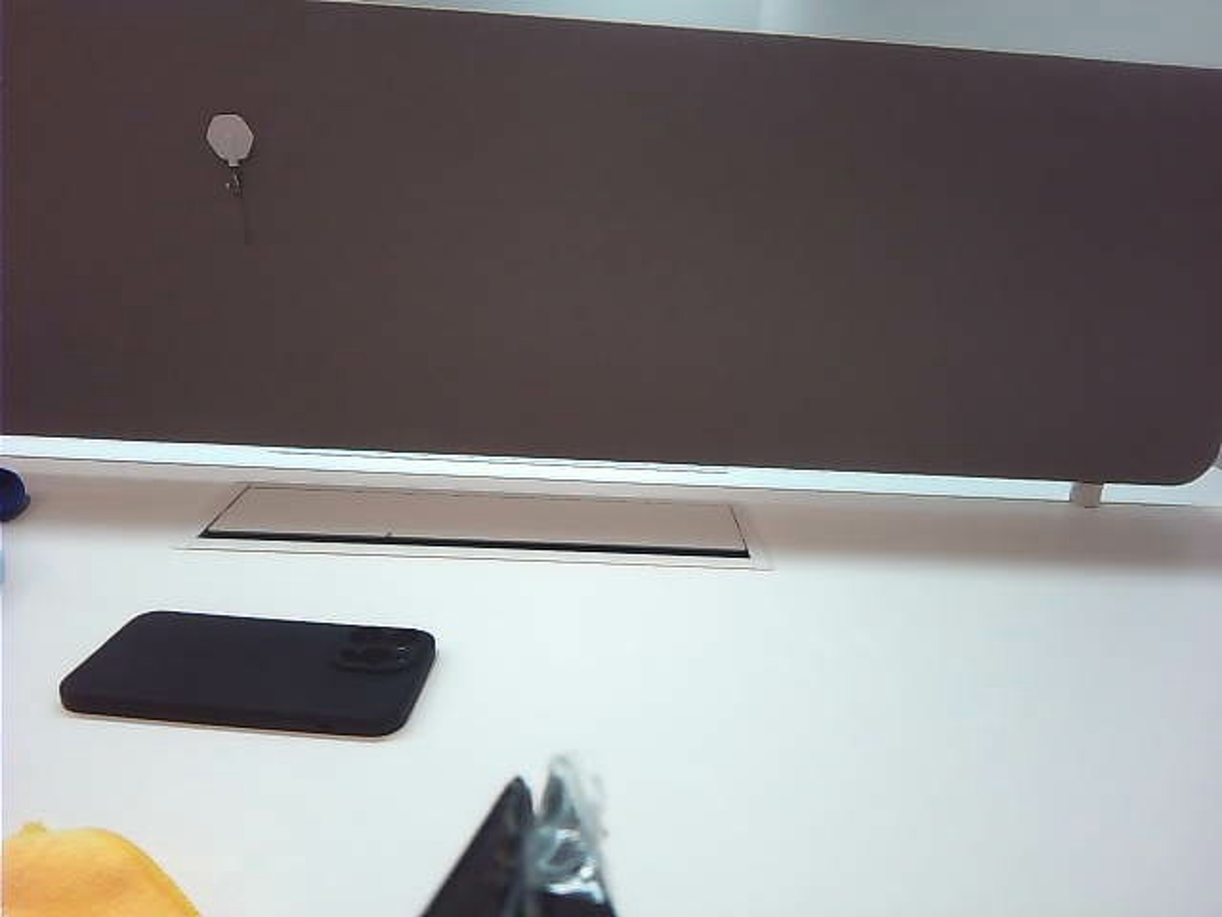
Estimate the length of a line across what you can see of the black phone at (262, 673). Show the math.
Physical span ≈ 16.5 cm
Edge pixels: (86, 660), (422, 685)
Span in pixels = √((422 - 86)² + (685 - 660)²) = 337 px
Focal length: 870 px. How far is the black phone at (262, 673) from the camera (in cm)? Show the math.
Distance from the camera = focal length · physical span / span in pixels = 870 · 16.5 / 337 = 42.6 cm
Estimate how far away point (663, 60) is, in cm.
60.7
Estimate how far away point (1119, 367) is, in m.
0.703
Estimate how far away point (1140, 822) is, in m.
0.376
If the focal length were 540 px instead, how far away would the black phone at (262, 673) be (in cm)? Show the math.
Distance from the camera = focal length · physical span / span in pixels = 540 · 16.5 / 337 = 26.4 cm
